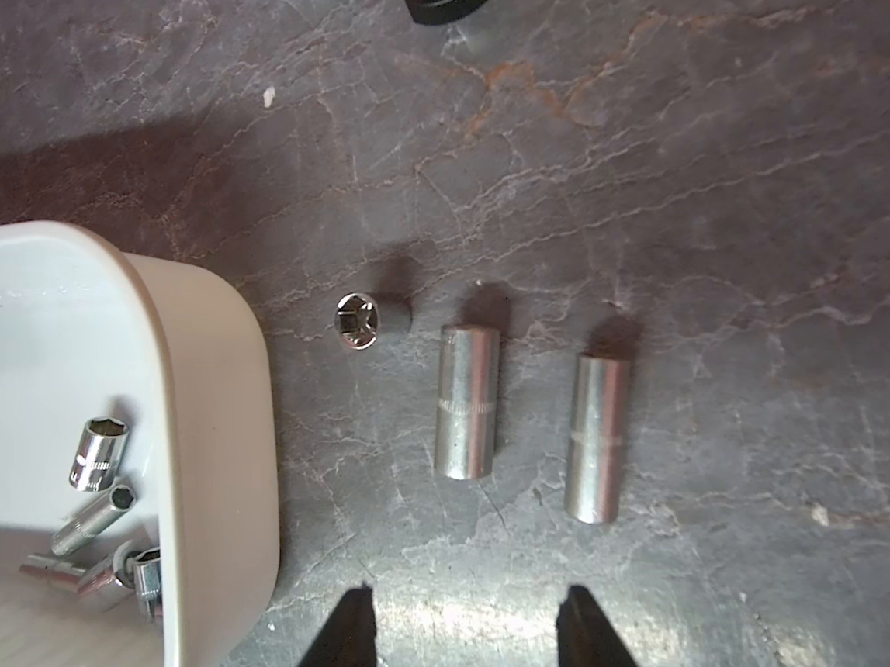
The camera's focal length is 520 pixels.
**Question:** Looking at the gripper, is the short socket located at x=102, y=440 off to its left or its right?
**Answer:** left

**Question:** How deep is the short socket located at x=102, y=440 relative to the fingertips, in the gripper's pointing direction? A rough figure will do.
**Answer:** 12 cm

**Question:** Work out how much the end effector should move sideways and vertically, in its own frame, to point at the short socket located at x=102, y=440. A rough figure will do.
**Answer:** left: 16 cm and down: 6 cm

